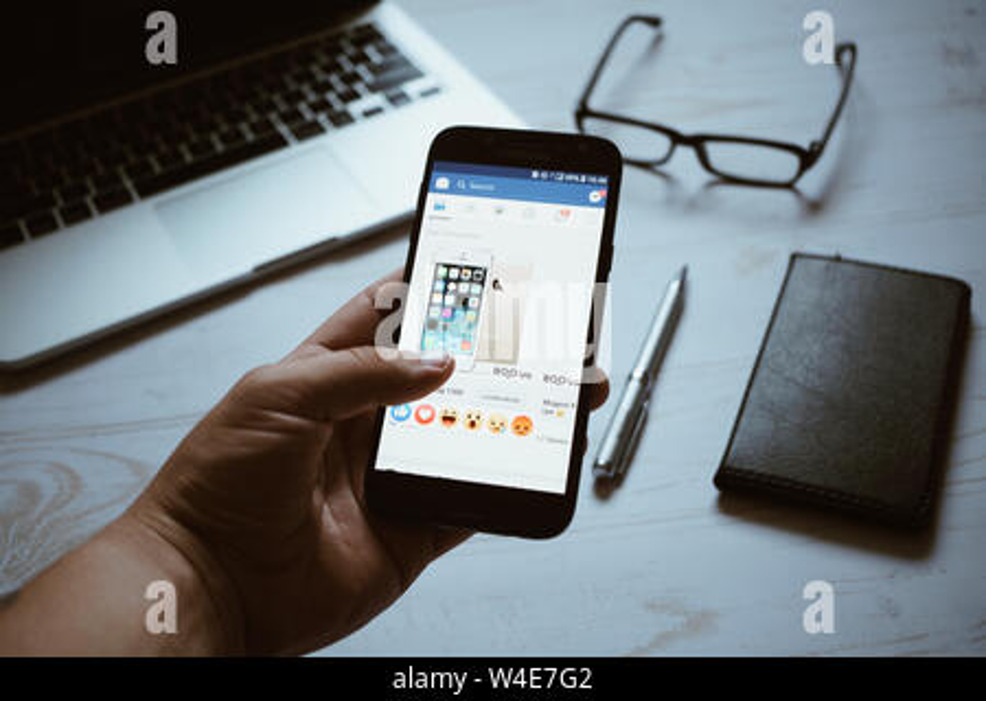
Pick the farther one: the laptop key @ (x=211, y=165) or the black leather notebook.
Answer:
The laptop key
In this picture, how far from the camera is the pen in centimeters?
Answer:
55 centimetres
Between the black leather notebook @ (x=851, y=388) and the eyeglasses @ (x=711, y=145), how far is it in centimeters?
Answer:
19 centimetres
